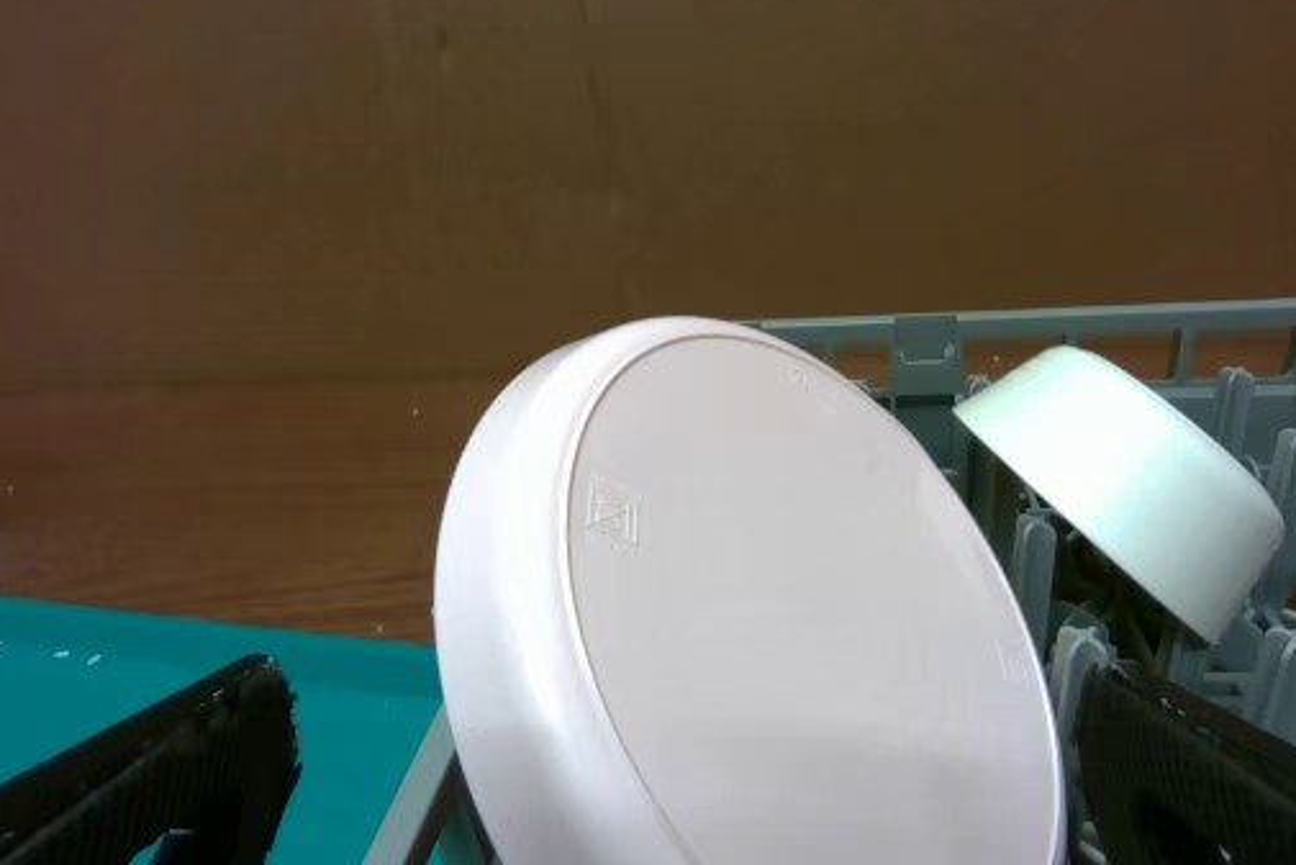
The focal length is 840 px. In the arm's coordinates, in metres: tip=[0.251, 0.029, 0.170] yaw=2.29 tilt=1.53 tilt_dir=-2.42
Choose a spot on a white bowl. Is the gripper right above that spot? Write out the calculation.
White bowl: pixel (1163, 501)
Where the gripper would land: below the picture
Offset right in the picture: about 0.139 m
Offset up in the picture: about 0.145 m
Picture right, in the arm's axes = (cos(yaw), sin(yaw)) = (cos(2.29), sin(2.29)) = (-0.659, 0.752)
Picture up, in the arm's axes = (-sin(yaw), cos(yaw)) = (-0.752, -0.659)
Move = offset right * picture right + offset up * picture up = 0.139 * (-0.659, 0.752) + 0.145 * (-0.752, -0.659) = (-0.201, 0.009) m
Goal = tip + move = (0.251, 0.029) + (-0.201, 0.009) = (0.050, 0.038) m
Distance to move = sqrt((-0.201)^2 + 0.009^2) = 0.201 m
Lined up (within 0.02 m)? 0.201 >= 0.02, so no
